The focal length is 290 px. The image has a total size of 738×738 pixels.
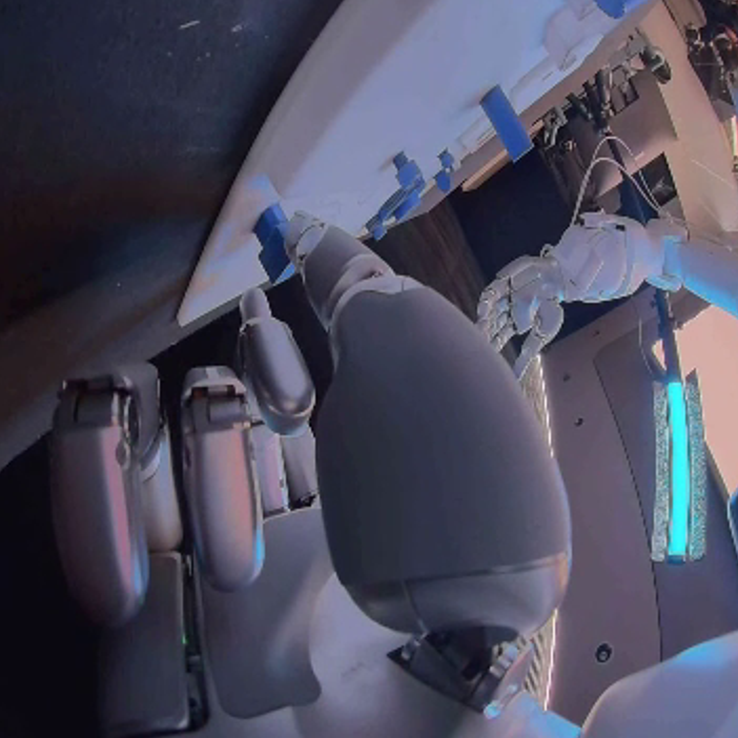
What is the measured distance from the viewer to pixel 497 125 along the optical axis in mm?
124

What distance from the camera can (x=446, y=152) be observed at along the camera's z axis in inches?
9.08

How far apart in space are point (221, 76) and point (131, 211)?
0.115ft

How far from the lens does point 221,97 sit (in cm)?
4.4

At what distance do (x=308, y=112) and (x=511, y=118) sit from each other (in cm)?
12.4

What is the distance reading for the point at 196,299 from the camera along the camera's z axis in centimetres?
13.0

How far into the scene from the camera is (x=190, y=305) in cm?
12.9

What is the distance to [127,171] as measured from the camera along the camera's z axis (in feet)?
0.129

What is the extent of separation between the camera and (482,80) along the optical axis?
0.324ft

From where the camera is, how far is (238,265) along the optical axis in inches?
5.55

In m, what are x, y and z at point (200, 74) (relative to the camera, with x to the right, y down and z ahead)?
(-0.031, -0.044, 0.035)

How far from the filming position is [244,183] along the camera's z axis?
0.076 m

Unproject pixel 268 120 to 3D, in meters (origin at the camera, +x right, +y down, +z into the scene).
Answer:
(-0.026, -0.054, 0.062)

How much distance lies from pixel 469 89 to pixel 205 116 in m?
0.116

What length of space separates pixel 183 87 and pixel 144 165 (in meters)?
0.017

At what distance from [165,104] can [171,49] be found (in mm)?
11

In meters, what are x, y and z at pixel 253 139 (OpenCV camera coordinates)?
(-0.032, -0.053, 0.066)
